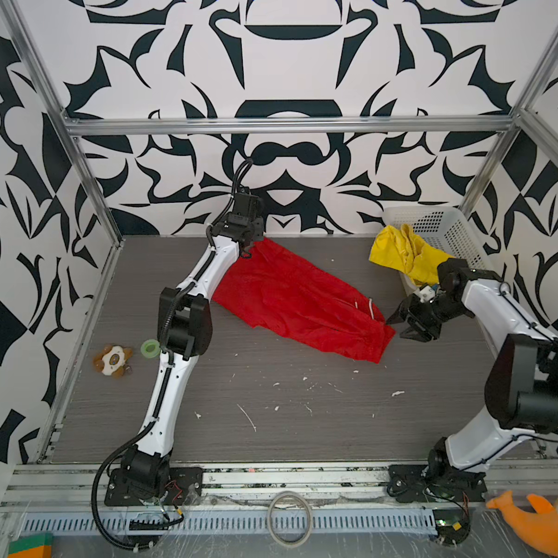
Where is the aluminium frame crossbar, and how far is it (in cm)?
(504, 125), 96.0 cm
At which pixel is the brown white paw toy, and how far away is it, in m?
(114, 360), 0.912 m
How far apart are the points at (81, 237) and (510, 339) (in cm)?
109.8
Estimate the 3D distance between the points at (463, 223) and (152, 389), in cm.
106.3
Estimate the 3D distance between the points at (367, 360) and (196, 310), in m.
0.496
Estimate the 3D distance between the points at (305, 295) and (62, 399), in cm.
70.8
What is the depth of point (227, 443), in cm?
80.2
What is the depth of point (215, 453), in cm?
80.4
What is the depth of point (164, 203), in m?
1.175
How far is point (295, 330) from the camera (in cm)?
97.9
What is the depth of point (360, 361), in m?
0.914
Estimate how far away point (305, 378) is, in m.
0.915
